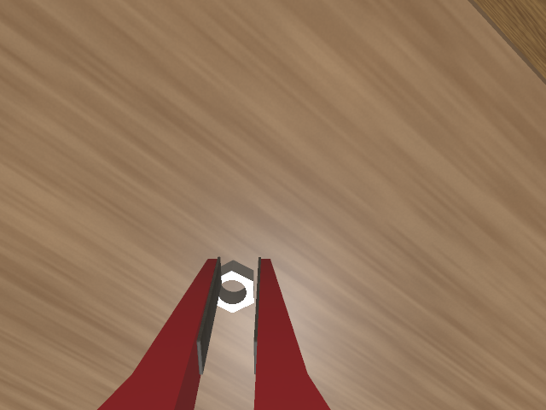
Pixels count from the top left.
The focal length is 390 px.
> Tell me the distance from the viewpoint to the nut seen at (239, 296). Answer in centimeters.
15.2
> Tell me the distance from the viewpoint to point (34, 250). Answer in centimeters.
14.7
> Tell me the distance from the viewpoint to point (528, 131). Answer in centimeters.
13.6
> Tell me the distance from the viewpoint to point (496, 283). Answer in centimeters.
15.8
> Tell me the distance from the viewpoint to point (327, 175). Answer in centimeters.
13.9
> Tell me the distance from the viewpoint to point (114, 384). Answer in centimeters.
17.2
